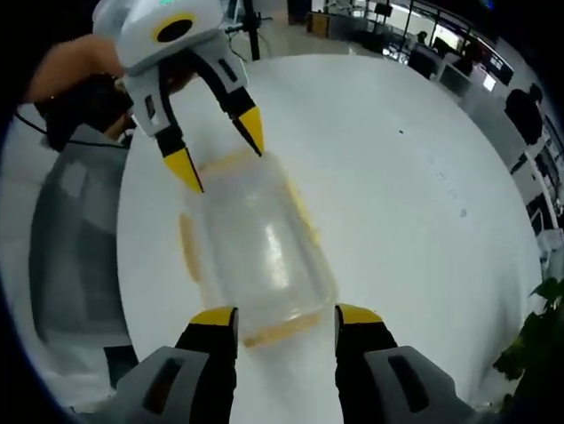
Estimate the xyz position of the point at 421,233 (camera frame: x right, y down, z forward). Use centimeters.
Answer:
(20.6, 3.0, 22.2)

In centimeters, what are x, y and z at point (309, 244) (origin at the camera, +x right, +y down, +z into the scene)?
(3.3, 4.0, 22.3)

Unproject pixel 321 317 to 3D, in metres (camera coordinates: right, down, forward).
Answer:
(0.044, 0.119, 0.185)

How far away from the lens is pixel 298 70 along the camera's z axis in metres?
0.439

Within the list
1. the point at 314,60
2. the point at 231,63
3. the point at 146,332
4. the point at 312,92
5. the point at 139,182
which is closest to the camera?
the point at 231,63

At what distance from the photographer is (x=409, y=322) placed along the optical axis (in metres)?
0.171

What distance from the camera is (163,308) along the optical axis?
0.618 ft

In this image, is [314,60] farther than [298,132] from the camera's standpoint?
Yes

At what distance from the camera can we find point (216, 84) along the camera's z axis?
0.130m

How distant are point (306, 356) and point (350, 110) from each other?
0.433 m

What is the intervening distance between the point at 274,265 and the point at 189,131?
31.4 cm

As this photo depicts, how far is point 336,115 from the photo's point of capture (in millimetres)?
331

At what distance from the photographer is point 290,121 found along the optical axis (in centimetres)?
32.2

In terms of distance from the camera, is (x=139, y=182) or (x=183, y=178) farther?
(x=139, y=182)

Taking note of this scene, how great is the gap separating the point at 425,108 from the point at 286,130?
47.4 centimetres

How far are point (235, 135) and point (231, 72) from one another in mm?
190

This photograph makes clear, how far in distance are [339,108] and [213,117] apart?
266mm

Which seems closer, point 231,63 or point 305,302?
point 231,63

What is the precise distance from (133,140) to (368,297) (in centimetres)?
58.3

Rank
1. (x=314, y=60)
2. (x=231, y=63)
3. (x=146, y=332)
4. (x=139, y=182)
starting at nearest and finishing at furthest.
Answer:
(x=231, y=63), (x=146, y=332), (x=139, y=182), (x=314, y=60)

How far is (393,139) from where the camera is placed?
0.304m

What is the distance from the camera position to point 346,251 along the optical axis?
217 millimetres

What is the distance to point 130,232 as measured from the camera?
9.29 inches
